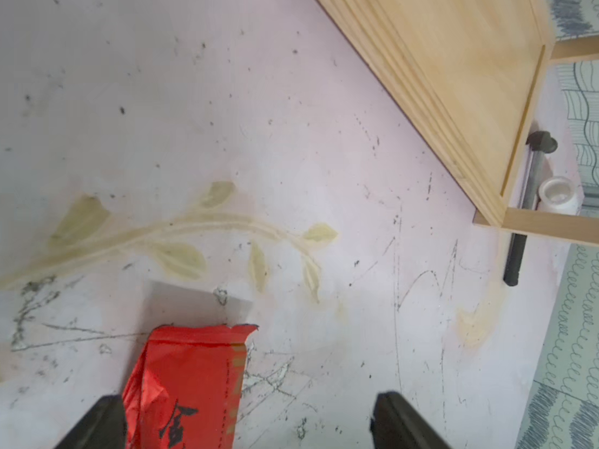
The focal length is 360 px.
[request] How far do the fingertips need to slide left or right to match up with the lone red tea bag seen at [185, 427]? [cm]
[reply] 2.5 cm left.
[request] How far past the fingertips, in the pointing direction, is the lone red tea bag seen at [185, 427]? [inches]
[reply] 1.1 in.
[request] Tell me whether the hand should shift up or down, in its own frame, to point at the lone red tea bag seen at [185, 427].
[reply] Down.
